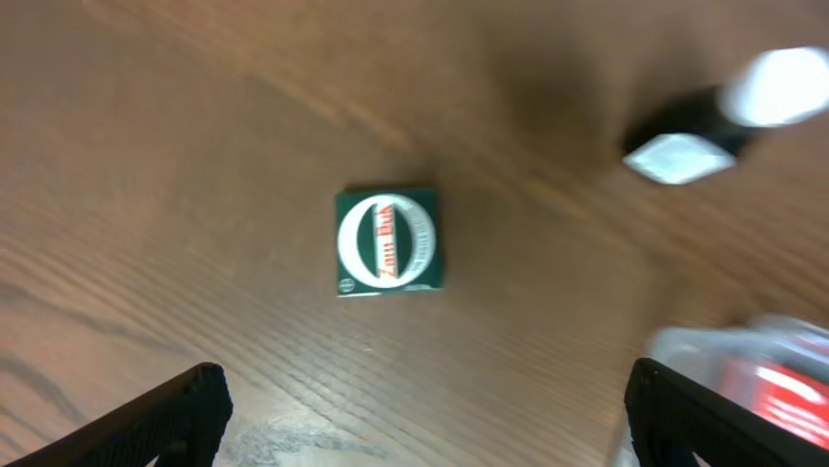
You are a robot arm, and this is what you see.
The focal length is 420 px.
In this image, the dark green square Zam-Buk box at (390, 254) sits on the gripper's left.
From the look of it, the dark green square Zam-Buk box at (390, 254) is 25.4 cm from the camera.
The distance from the fingertips to the white cap at (779, 95) is 20.7 cm.
